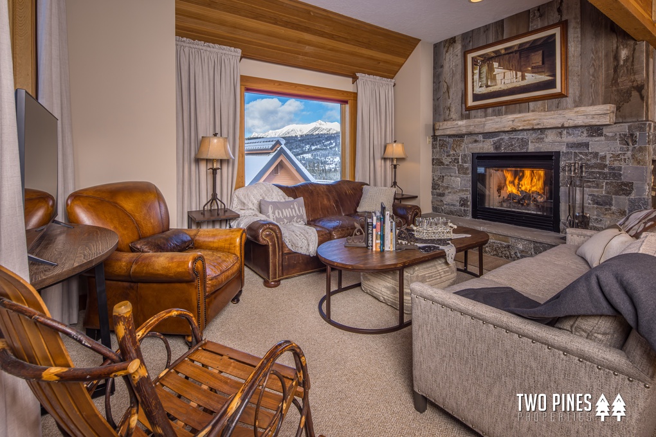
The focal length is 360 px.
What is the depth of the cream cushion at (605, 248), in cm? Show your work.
Edge pixels: (588, 265), (628, 234)
Actual size ≈ 31.4 cm
Size in pixels = √((628 − 588)² + (265 − 234)²) = 51 px
Distance = focal length × actual size ÷ size in pixels = 360 × 31.4 ÷ 51 = 221.6 cm
